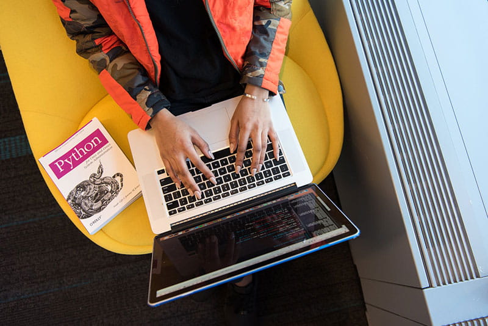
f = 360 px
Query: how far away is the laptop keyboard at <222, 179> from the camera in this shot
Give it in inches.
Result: 29.2 in from the camera.
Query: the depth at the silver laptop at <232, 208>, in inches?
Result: Approximately 28.8 in.
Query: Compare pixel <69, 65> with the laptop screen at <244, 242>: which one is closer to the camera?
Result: The laptop screen at <244, 242> is closest.
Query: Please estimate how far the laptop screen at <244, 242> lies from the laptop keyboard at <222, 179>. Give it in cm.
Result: About 14.6 cm.
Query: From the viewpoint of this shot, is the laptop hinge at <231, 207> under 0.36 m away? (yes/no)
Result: no
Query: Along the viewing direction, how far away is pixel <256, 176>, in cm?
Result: Maybe 74.0 cm.
